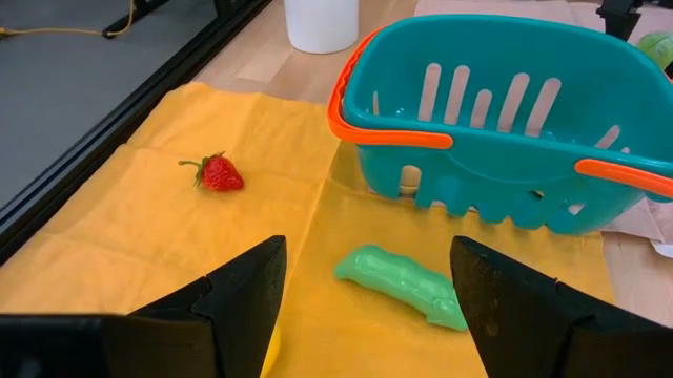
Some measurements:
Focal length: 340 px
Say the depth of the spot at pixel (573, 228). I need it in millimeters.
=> 234 millimeters
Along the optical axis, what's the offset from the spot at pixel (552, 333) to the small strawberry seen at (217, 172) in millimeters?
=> 219 millimeters
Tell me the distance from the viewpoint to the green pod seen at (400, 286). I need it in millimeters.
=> 214 millimeters
